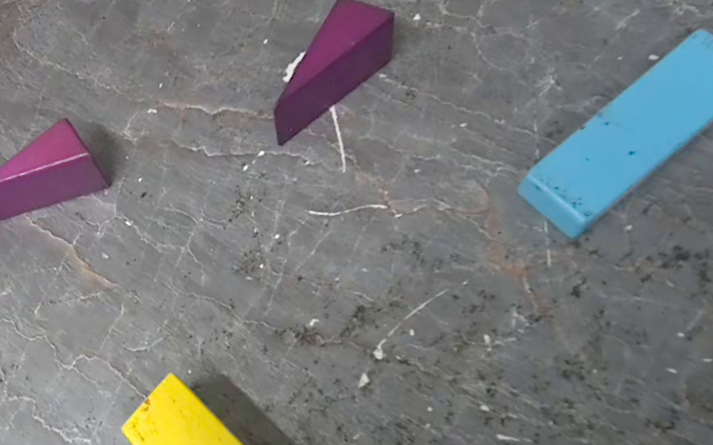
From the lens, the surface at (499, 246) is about 28 centimetres away.
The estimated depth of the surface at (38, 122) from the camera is 31 centimetres.
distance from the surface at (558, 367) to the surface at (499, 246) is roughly 5 centimetres
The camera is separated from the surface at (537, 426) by 25 centimetres.
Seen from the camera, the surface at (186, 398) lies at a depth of 22 centimetres.
